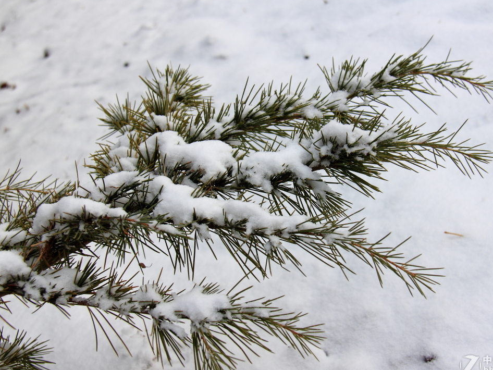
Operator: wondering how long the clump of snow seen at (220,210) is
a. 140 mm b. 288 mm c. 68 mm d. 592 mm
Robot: a. 140 mm
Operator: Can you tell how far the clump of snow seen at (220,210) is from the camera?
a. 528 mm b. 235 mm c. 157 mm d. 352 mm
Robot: d. 352 mm
